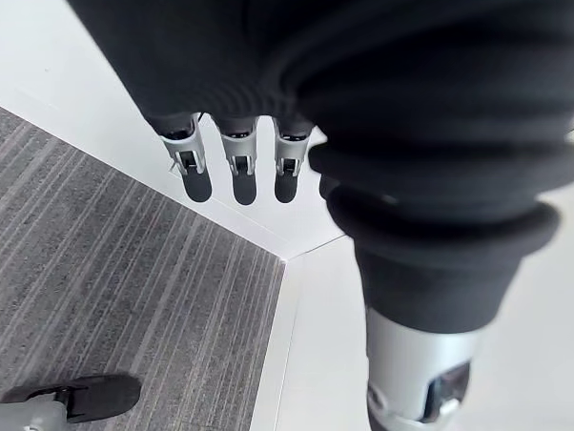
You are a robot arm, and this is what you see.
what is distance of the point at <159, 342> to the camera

59.2 cm

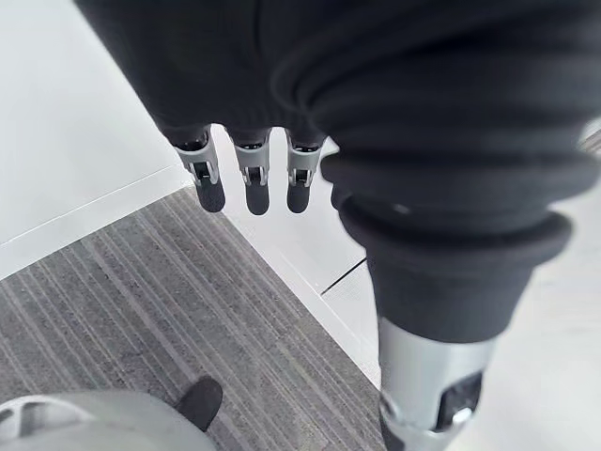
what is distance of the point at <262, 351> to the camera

62.0 cm

